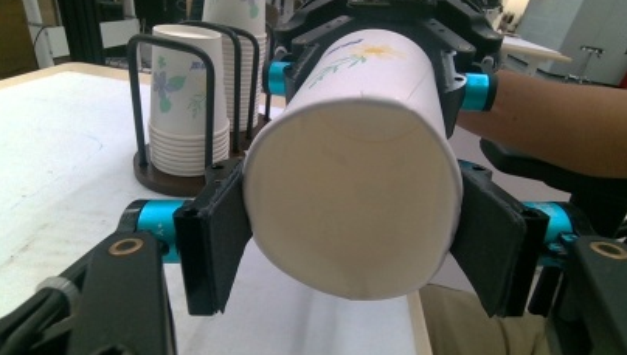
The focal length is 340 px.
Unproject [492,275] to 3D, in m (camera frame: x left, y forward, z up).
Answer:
(-0.041, 0.076, -0.022)

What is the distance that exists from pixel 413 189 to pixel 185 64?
23.3 cm

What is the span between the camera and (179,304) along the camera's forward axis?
0.672ft

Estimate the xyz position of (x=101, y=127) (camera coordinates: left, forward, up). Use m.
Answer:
(0.244, 0.386, 0.057)

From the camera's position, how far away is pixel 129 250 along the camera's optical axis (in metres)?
0.07

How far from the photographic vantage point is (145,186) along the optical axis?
0.30 meters

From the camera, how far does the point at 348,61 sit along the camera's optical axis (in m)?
0.10

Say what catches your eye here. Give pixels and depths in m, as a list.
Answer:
- cup wall [349, 202]: 0.090 m

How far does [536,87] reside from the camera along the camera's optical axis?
0.31m

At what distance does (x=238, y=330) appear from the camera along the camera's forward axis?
0.20 m

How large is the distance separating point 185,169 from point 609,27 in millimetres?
3442

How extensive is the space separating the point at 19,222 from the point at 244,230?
24.5cm

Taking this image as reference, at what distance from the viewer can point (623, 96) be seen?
0.991 feet

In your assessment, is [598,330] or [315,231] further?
[315,231]

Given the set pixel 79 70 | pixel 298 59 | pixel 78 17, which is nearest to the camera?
pixel 298 59

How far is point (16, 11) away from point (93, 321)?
2.79 m

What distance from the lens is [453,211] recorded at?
3.31 inches

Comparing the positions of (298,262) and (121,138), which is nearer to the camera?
(298,262)
